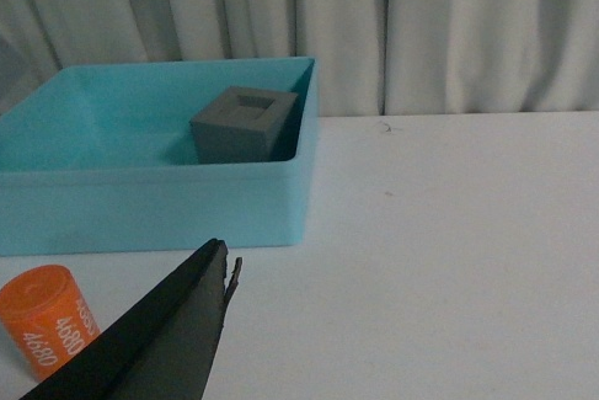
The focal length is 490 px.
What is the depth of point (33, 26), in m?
0.619
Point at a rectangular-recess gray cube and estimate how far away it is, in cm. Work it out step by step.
Location: (238, 129)
Endpoints: (191, 124), (283, 124)
Span in pixels = 283 - 191 = 92 px
Physical span ~ 9.7 cm
Depth = focal length * physical span / span in pixels = 490 * 9.7 / 92 = 51.7 cm
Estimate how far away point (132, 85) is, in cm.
62.8
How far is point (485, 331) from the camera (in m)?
0.390
